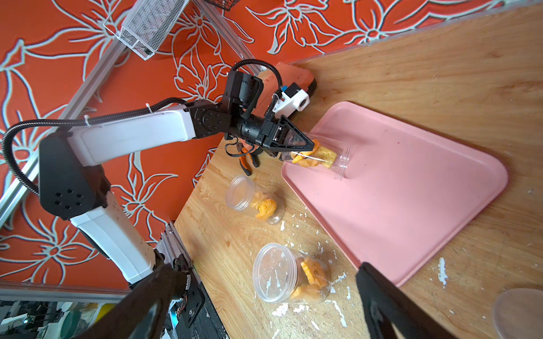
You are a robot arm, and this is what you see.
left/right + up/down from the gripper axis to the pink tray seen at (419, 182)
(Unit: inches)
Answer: 9.0 inches to the right, 2.4 inches down
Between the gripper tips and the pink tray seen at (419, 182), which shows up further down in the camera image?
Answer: the gripper tips
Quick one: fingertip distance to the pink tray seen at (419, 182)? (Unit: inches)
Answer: ~11.8 inches
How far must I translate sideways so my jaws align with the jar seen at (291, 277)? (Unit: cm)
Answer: 3.0 centimeters to the right
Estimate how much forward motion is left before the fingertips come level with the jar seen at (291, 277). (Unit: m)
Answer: ~0.089 meters
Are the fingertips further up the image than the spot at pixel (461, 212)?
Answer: no
